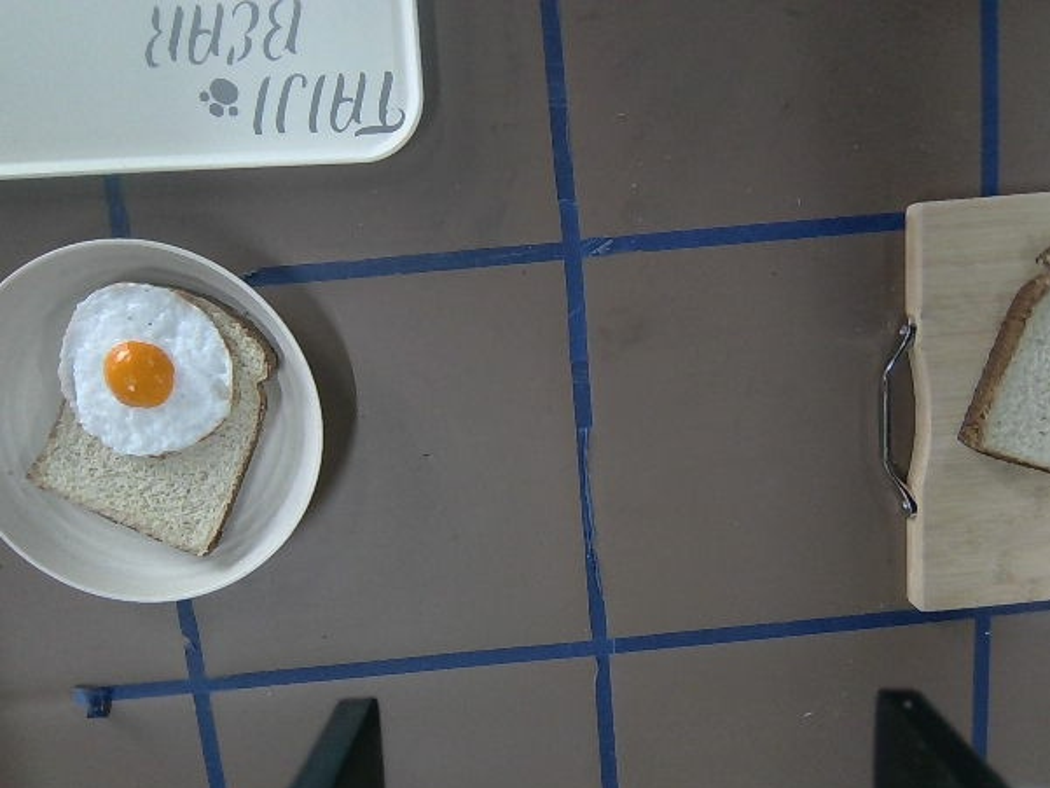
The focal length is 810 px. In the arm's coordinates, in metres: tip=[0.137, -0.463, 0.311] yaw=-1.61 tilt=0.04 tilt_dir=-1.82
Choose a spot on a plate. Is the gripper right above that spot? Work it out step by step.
Plate: at (88, 551)
Going straight down, the gripper lands at: (566, 455)
Gap right in the picture ≈ -0.273 m
Gap up in the picture ≈ -0.045 m
Picture right, in the arm's axes = (cos(yaw), sin(yaw)) = (cos(-1.61), sin(-1.61)) = (-0.039, -0.999)
Picture up, in the arm's axes = (-sin(yaw), cos(yaw)) = (0.999, -0.039)
Move = gap right × picture right + gap up × picture up = -0.273 × (-0.039, -0.999) + (-0.045) × (0.999, -0.039) = (-0.034, 0.274) m
Target = tip + move = (0.137, -0.463) + (-0.034, 0.274) = (0.103, -0.189) m
Length of the move = √((-0.034)² + 0.274²) = 0.276 m
Lined up (within 0.02 m)? 0.276 ≥ 0.02, so no
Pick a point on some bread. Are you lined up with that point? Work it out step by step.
Bread: at (177, 497)
Going straight down, the gripper lands at: (566, 455)
Gap right in the picture ≈ -0.218 m
Gap up in the picture ≈ -0.014 m
Picture right, in the arm's axes = (cos(yaw), sin(yaw)) = (cos(-1.61), sin(-1.61)) = (-0.039, -0.999)
Picture up, in the arm's axes = (-sin(yaw), cos(yaw)) = (0.999, -0.039)
Move = gap right × picture right + gap up × picture up = -0.218 × (-0.039, -0.999) + (-0.014) × (0.999, -0.039) = (-0.005, 0.218) m
Target = tip + move = (0.137, -0.463) + (-0.005, 0.218) = (0.132, -0.245) m
Length of the move = √((-0.005)² + 0.218²) = 0.218 m
Lined up (within 0.02 m)? 0.218 ≥ 0.02, so no
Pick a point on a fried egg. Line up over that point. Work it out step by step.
Fried egg: at (145, 367)
Going straight down, the gripper lands at: (566, 455)
Gap right in the picture ≈ -0.221 m
Gap up in the picture ≈ 0.058 m
Picture right, in the arm's axes = (cos(yaw), sin(yaw)) = (cos(-1.61), sin(-1.61)) = (-0.039, -0.999)
Picture up, in the arm's axes = (-sin(yaw), cos(yaw)) = (0.999, -0.039)
Move = gap right × picture right + gap up × picture up = -0.221 × (-0.039, -0.999) + 0.058 × (0.999, -0.039) = (0.067, 0.219) m
Target = tip + move = (0.137, -0.463) + (0.067, 0.219) = (0.204, -0.244) m
Length of the move = √(0.067² + 0.219²) = 0.229 m
Lined up before the move (within 0.02 m)? 0.229 ≥ 0.02, so no
